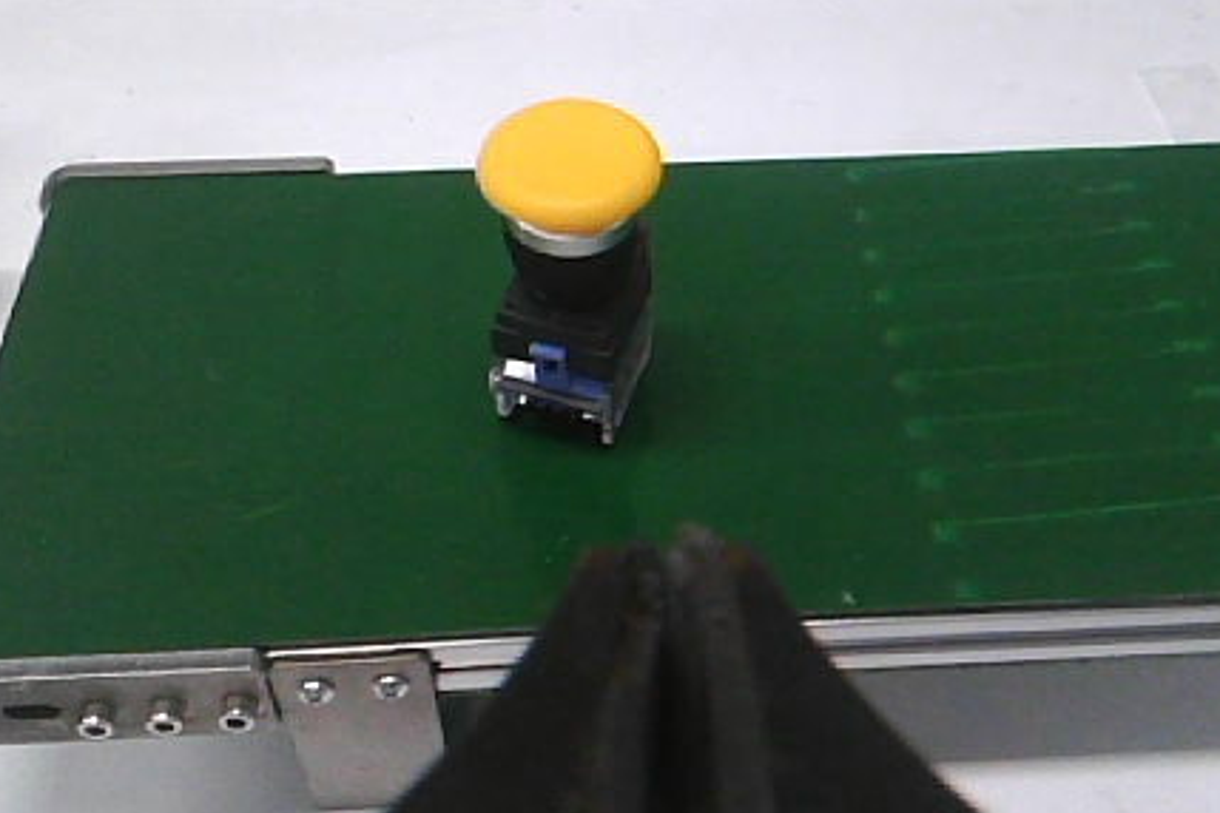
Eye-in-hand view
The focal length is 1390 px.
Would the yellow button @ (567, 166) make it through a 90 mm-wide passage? Yes
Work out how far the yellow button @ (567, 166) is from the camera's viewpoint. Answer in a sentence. The depth of the yellow button @ (567, 166) is 29.3 cm.
